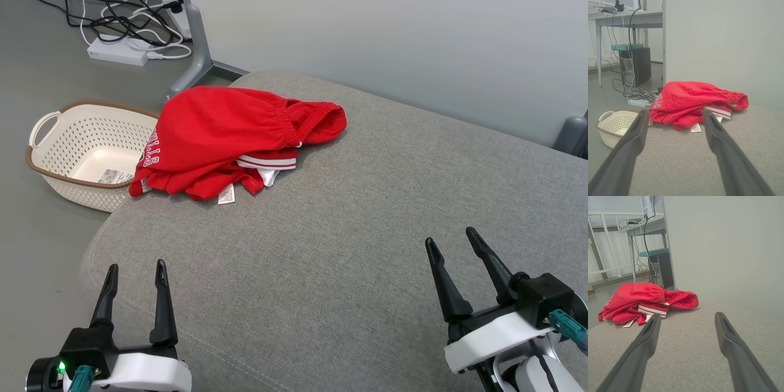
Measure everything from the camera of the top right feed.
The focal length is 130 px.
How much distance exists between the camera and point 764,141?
0.312 metres

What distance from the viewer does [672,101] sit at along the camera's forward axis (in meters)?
0.348

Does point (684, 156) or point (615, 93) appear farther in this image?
point (615, 93)

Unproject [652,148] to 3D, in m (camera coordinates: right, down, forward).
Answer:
(-0.076, 0.113, 0.303)

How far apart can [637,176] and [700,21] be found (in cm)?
78.6

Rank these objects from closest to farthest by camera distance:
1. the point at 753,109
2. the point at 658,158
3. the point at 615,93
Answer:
1. the point at 658,158
2. the point at 753,109
3. the point at 615,93

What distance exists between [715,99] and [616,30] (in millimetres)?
2176

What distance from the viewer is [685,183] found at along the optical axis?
23.3cm

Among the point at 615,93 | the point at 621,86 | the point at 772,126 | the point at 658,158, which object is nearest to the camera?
the point at 658,158

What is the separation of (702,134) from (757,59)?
56.7 centimetres

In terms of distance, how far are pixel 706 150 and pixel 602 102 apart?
1184mm

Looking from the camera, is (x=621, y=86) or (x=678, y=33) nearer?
(x=678, y=33)

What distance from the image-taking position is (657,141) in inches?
12.52

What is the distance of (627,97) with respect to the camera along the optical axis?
4.350 ft

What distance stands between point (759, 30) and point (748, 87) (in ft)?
0.949

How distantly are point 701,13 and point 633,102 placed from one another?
0.906 m

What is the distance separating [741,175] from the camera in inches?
2.33

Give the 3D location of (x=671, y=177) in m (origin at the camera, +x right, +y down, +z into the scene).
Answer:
(-0.027, 0.143, 0.243)

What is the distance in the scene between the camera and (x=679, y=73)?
0.935 m

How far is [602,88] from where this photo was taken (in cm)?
143.5

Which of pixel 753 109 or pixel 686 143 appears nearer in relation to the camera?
pixel 686 143

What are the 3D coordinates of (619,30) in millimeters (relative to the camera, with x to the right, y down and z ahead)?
(-982, -998, 1894)

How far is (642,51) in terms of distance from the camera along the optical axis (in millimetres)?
1471
